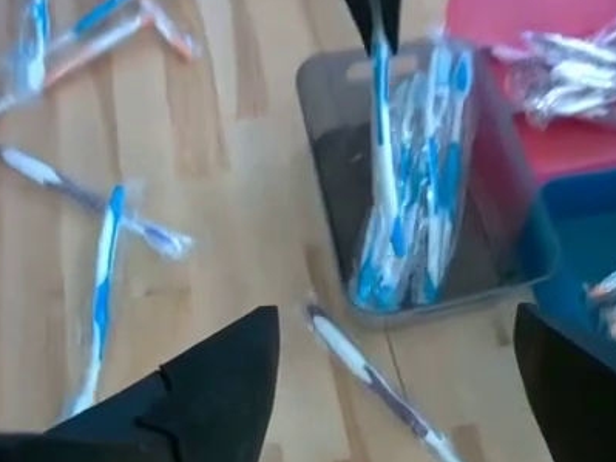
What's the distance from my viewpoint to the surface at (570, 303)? 297 millimeters
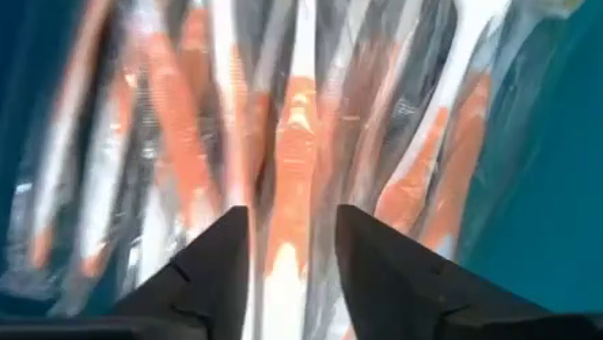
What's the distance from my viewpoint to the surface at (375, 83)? 126 millimeters
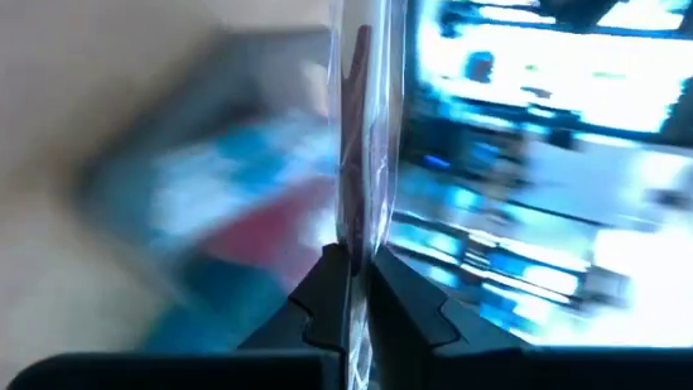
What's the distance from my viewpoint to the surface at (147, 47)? 240 millimeters
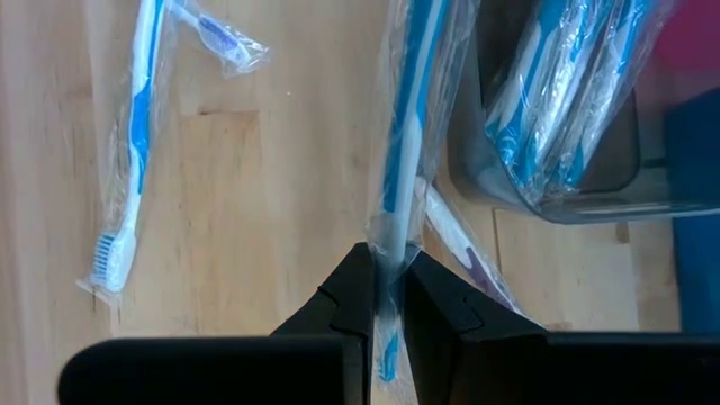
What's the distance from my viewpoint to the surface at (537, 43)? 178 millimeters
